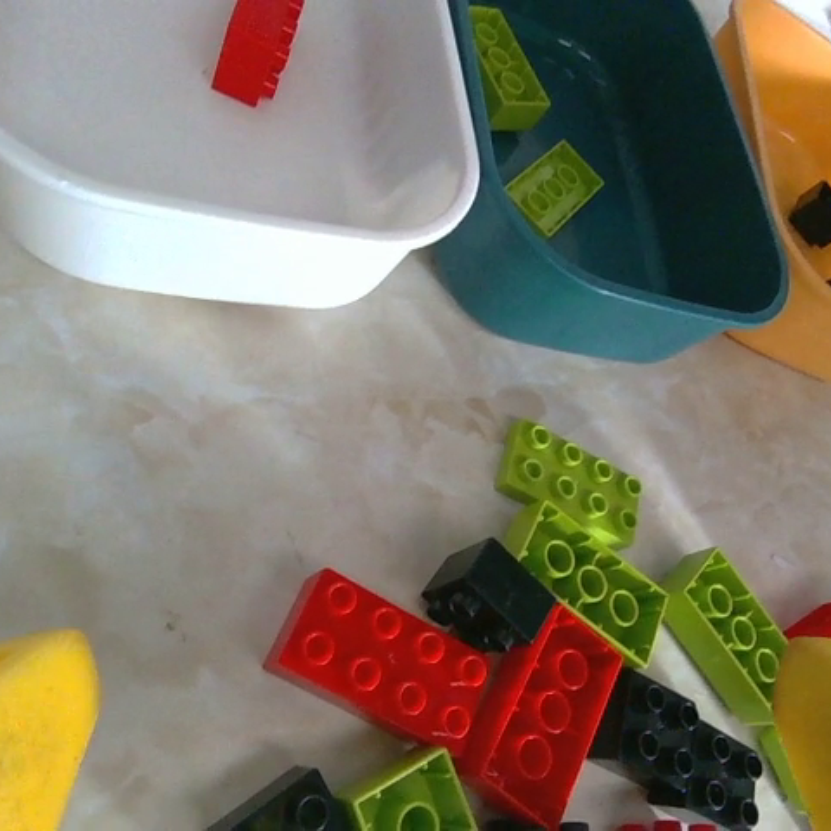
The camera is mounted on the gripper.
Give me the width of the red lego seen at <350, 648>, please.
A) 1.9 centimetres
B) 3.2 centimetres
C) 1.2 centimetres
B) 3.2 centimetres
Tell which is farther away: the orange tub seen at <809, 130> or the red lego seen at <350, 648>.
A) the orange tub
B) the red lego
A) the orange tub
